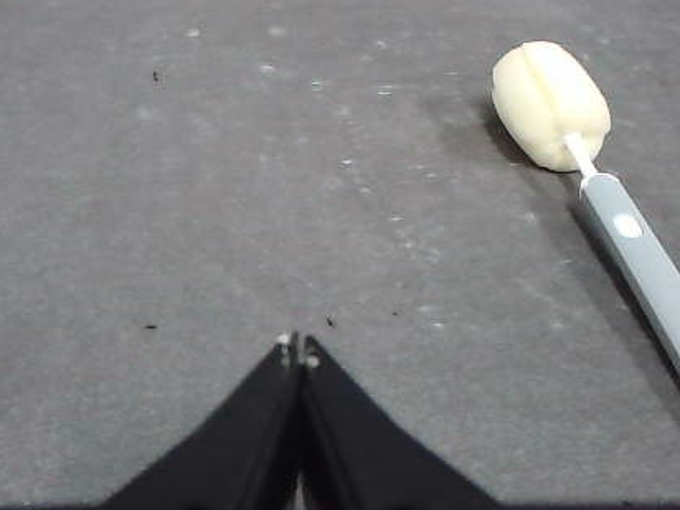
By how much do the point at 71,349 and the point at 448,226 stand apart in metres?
0.188

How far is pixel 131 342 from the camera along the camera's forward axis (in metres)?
0.295

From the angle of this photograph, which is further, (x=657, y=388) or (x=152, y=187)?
(x=152, y=187)

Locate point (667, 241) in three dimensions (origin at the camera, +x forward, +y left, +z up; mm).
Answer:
(381, -161, 7)

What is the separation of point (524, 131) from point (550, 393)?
0.177 metres

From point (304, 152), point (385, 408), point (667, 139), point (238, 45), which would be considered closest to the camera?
point (385, 408)

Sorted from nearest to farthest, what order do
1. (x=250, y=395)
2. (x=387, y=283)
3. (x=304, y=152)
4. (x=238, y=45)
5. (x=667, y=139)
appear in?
(x=250, y=395)
(x=387, y=283)
(x=304, y=152)
(x=667, y=139)
(x=238, y=45)

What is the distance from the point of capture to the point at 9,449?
0.251 metres

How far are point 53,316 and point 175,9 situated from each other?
1.246 feet

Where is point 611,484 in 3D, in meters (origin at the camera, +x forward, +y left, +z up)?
(0.262, -0.090, -0.076)

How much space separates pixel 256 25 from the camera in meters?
0.586

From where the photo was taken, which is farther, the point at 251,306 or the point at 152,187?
the point at 152,187

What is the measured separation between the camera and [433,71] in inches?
21.10

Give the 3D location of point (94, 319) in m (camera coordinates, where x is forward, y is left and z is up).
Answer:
(0.304, 0.100, -0.026)

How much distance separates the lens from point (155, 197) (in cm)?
37.9

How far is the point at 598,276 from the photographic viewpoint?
13.91 inches

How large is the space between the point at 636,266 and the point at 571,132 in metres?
0.102

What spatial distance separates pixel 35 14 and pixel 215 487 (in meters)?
0.584

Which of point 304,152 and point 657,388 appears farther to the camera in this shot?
point 304,152

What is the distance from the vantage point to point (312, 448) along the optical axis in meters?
0.105

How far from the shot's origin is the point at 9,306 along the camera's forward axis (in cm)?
30.6

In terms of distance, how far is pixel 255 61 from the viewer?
0.528 meters

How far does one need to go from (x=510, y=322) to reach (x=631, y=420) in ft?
0.196
